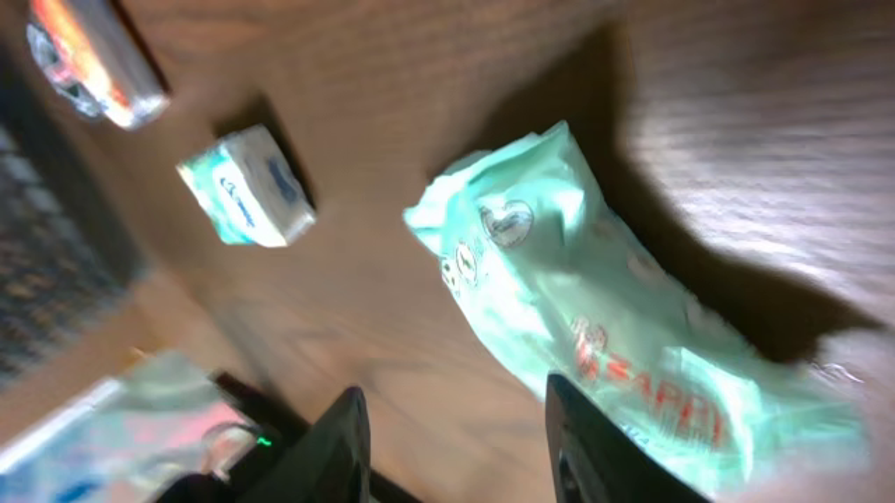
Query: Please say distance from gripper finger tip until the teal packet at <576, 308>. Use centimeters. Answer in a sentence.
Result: The straight-line distance between the gripper tips and the teal packet at <576, 308> is 3.9 cm.
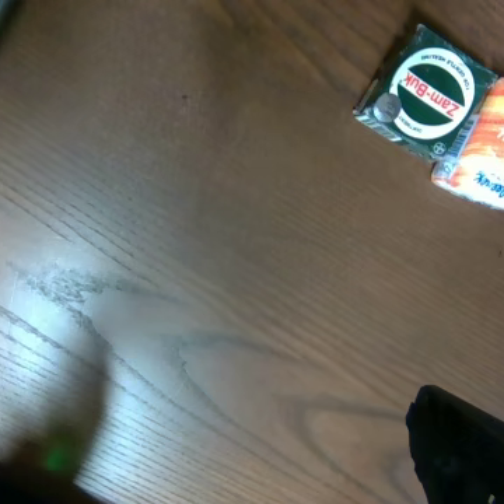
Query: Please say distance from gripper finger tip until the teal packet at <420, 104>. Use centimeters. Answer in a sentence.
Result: The straight-line distance between the gripper tips and the teal packet at <420, 104> is 27.7 cm.
